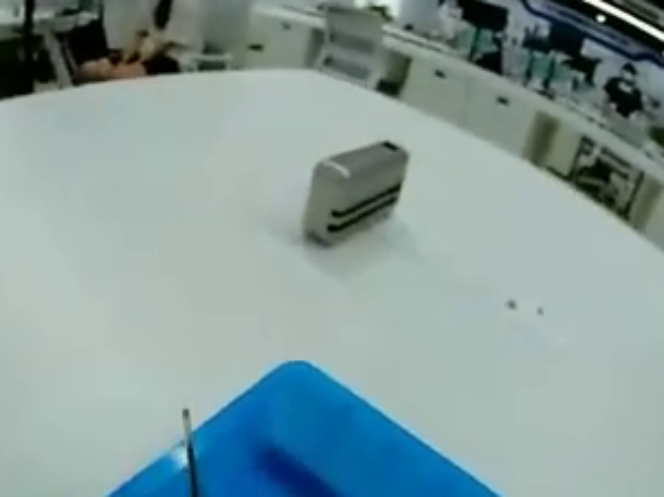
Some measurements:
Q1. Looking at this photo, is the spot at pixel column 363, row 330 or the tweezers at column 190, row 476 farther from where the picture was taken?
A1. The spot at pixel column 363, row 330

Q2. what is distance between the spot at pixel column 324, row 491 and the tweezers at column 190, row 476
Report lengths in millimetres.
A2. Roughly 80 mm

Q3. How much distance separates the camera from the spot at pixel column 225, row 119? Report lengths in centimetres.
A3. Roughly 59.8 cm

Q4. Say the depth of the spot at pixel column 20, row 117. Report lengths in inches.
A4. Roughly 19.0 in

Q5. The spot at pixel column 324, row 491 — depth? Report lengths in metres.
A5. Roughly 0.187 m

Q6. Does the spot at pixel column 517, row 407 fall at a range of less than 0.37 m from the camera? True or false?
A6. True

